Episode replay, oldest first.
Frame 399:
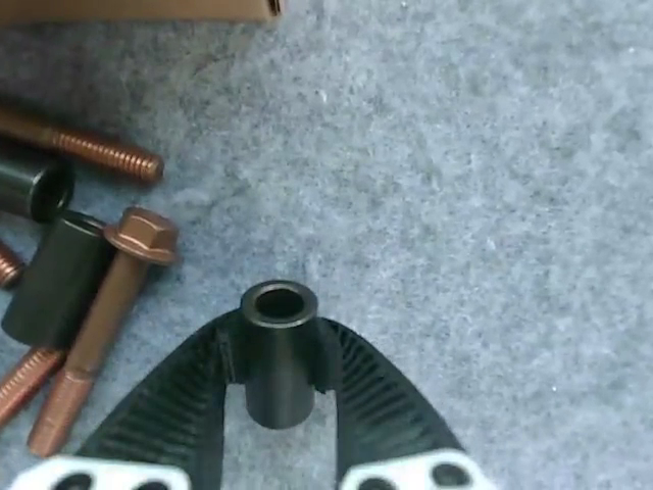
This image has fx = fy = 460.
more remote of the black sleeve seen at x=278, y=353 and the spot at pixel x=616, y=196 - the spot at pixel x=616, y=196
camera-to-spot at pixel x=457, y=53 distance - 0.125 meters
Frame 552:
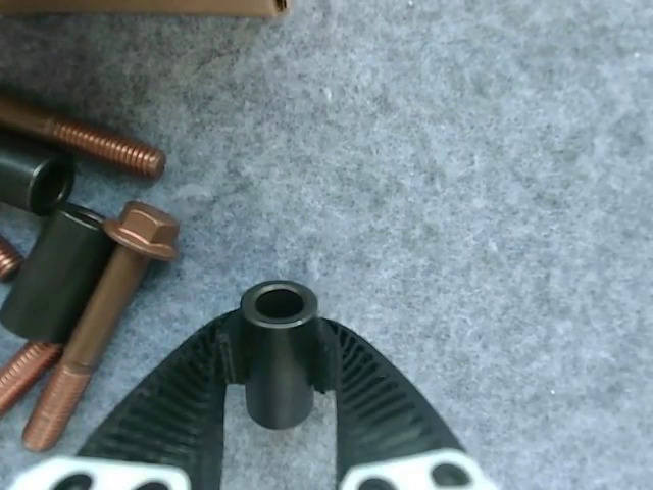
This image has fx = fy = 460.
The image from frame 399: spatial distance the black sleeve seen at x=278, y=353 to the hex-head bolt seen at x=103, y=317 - 0.051 meters
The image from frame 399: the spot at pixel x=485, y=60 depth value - 0.125 meters
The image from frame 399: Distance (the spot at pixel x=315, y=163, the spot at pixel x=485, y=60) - 0.054 meters
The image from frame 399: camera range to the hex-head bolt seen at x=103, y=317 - 0.122 meters
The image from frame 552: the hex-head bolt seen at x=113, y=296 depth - 0.121 meters
